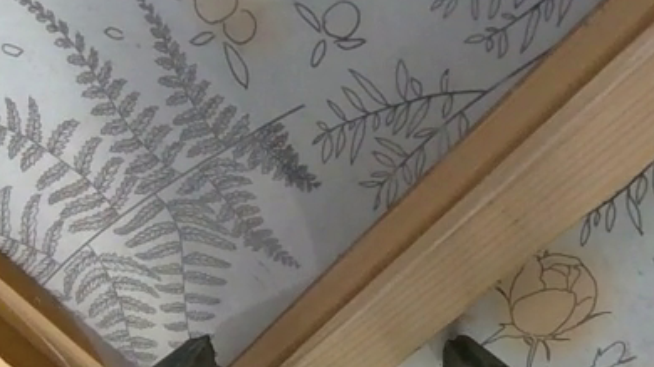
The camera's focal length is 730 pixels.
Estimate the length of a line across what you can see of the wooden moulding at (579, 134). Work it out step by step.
Real size ≈ 2.4 cm
Edges: (530, 74), (620, 185)
Apparent size = √((620 - 530)² + (185 - 74)²) = 143 px
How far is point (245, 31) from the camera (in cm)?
13.3
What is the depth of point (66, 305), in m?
0.181
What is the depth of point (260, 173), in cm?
14.6
